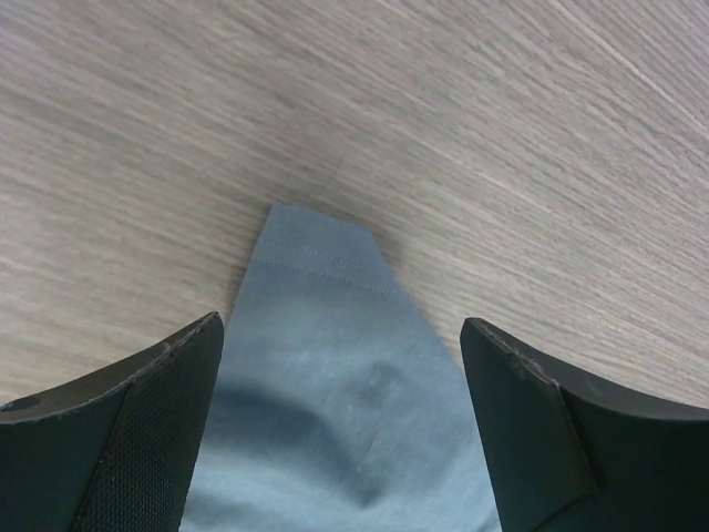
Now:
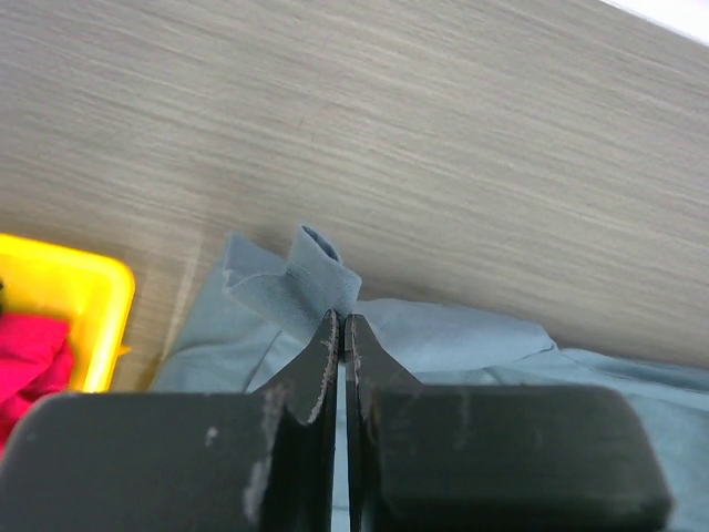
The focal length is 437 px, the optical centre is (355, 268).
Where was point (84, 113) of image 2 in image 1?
out of view
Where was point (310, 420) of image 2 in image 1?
on the gripper
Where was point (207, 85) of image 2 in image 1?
[43, 246]
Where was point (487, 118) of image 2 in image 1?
[594, 334]
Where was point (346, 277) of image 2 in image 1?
moved
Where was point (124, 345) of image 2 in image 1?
out of view
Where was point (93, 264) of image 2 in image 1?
out of view
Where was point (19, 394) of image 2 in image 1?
out of view
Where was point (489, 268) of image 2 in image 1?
out of view
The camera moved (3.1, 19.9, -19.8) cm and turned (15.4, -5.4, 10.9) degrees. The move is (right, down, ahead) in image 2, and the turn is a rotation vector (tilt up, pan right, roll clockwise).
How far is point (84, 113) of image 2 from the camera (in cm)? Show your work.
Same point in image 1: out of view, so can't triangulate
Depth ≈ 33.3 cm
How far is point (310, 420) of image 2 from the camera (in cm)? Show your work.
Same point in image 1: it moves with the camera, so can't triangulate
Depth ≈ 4.1 cm
